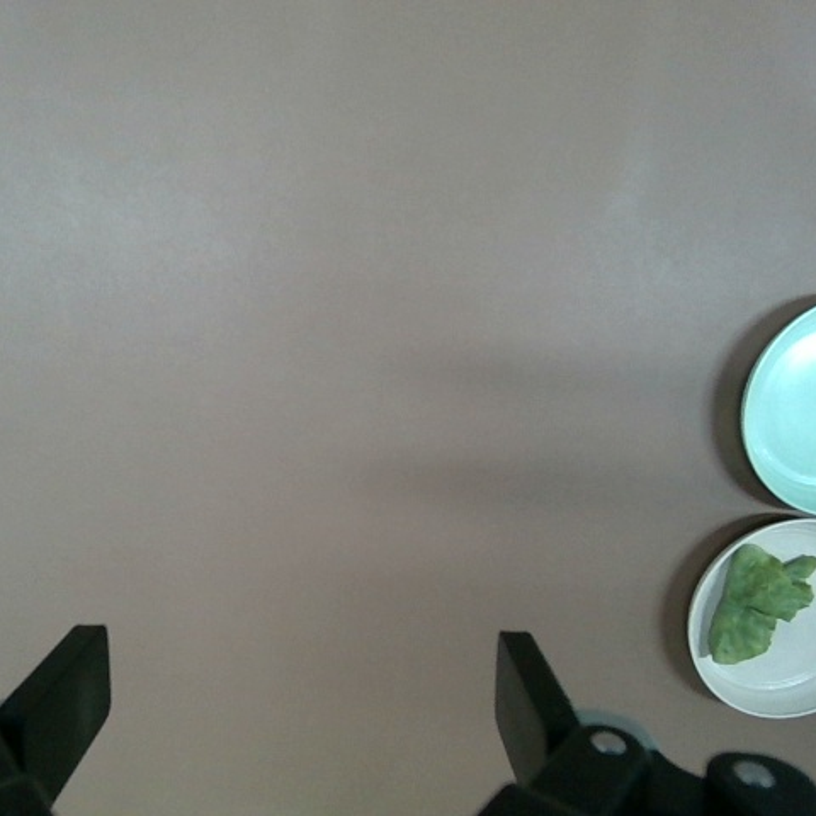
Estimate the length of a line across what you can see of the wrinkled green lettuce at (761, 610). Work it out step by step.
Physical span: about 9.6 cm
Opposite edges: (746, 658), (778, 559)
Span in pixels = sqrt((778 - 746)^2 + (658 - 559)^2) = 104 px
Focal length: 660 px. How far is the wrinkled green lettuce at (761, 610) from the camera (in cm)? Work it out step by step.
Depth = focal length * physical span / span in pixels = 660 * 9.6 / 104 = 60.9 cm
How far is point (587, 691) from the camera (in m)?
0.635
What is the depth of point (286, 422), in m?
0.576
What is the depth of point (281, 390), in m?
0.571
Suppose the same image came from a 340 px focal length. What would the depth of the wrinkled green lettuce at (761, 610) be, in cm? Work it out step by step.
Depth = focal length * physical span / span in pixels = 340 * 9.6 / 104 = 31.4 cm
